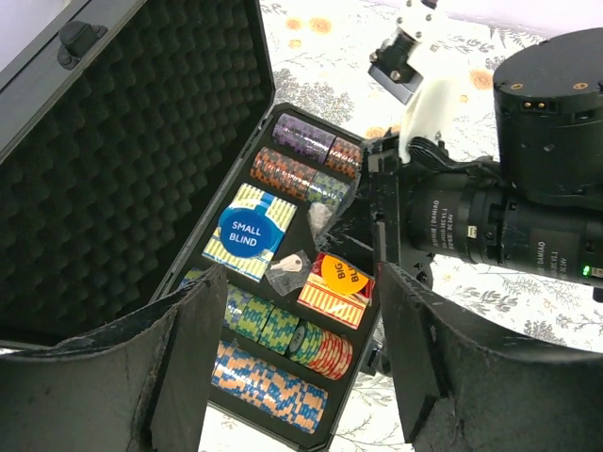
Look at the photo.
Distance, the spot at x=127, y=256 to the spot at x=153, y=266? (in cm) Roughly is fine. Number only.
4
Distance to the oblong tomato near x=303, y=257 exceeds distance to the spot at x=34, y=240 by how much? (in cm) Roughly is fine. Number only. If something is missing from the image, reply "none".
none
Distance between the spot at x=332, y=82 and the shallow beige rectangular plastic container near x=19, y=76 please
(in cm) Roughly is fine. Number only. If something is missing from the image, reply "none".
none
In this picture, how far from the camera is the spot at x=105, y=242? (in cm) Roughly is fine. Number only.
30
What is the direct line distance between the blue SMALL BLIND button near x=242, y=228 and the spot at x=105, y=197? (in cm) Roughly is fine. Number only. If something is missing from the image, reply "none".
13
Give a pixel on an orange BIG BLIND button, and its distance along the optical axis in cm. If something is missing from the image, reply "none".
x=341, y=275, 36 cm
